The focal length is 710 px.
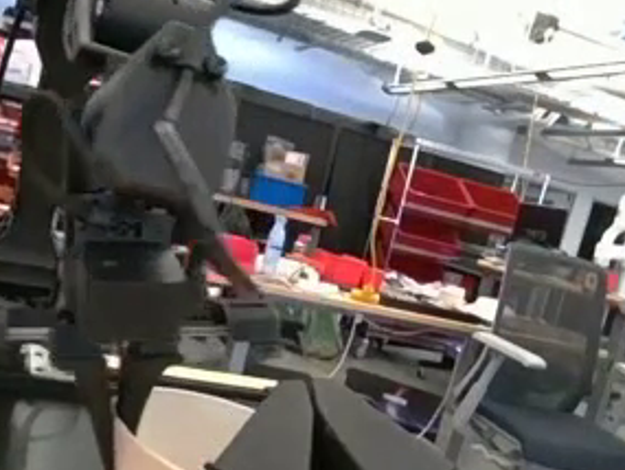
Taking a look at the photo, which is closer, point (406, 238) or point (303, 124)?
point (406, 238)

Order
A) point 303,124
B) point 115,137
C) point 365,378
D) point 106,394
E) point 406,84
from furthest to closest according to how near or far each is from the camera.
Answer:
point 406,84 → point 303,124 → point 365,378 → point 106,394 → point 115,137

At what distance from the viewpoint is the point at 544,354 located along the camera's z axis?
2624 millimetres

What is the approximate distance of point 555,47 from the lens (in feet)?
17.462

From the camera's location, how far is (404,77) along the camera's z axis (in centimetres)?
542.5

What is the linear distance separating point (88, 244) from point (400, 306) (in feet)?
8.098

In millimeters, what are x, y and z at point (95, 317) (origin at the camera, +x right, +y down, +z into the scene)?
(-106, 40, 333)

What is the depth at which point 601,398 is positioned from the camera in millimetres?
2921

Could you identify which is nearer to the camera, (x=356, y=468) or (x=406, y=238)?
(x=356, y=468)

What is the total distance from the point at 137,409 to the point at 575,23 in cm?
546.4

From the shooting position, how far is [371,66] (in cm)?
539.0

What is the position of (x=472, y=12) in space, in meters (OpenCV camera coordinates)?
(1.095, -1.543, 5.207)

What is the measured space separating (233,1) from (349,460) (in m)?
0.319

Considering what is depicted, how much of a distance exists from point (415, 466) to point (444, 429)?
277.4 cm

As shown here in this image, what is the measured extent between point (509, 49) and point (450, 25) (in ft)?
1.538

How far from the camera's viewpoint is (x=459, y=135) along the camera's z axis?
18.074 feet

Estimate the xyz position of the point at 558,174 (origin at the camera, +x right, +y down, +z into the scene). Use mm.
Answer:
(1831, -442, 5614)

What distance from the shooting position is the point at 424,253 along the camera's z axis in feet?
13.205

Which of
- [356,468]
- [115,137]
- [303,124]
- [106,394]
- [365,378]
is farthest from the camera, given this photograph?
[303,124]

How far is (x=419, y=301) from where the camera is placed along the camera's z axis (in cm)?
286.8

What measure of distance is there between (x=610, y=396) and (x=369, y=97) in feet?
10.064

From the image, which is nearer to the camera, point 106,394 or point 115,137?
point 115,137

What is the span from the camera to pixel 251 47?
204.06 inches
